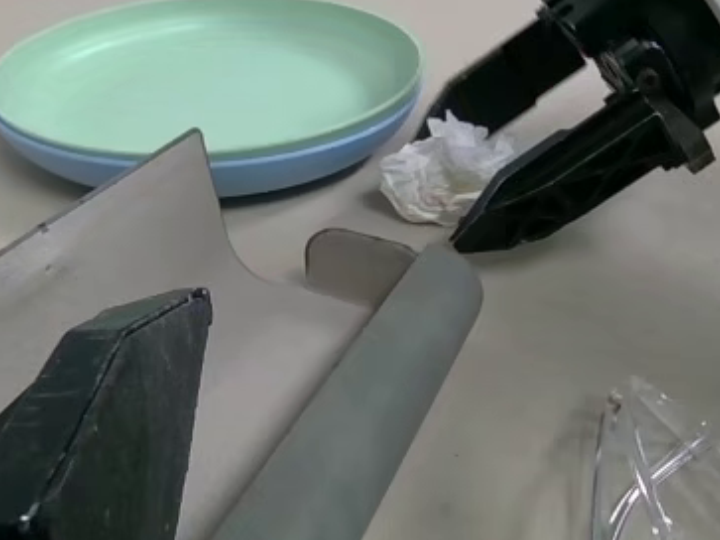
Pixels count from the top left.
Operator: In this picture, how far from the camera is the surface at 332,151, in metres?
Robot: Close to 0.314 m.
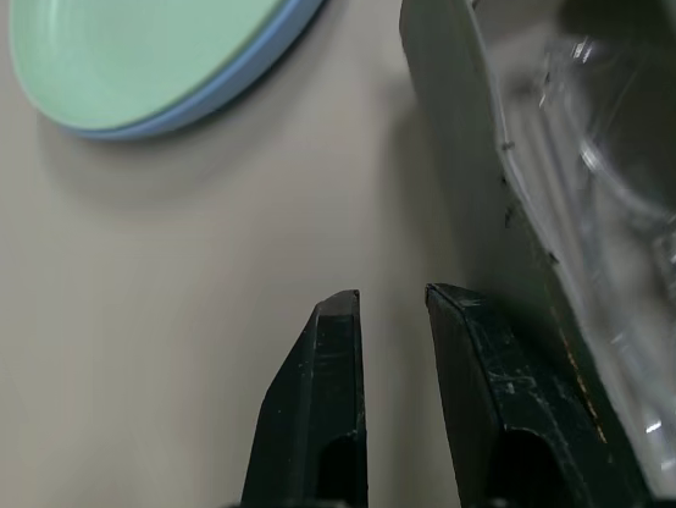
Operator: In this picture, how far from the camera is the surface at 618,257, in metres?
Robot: Close to 0.119 m.
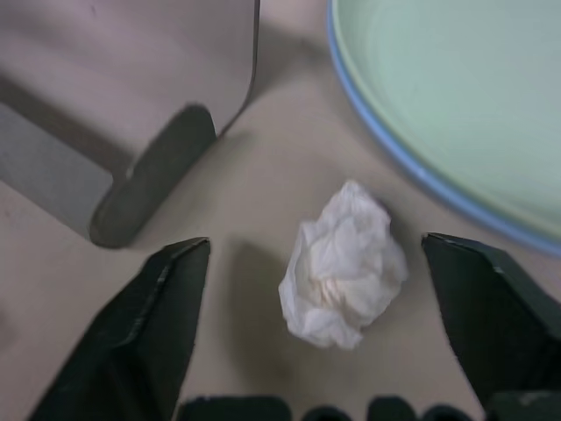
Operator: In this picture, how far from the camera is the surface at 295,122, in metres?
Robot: Close to 0.138 m.
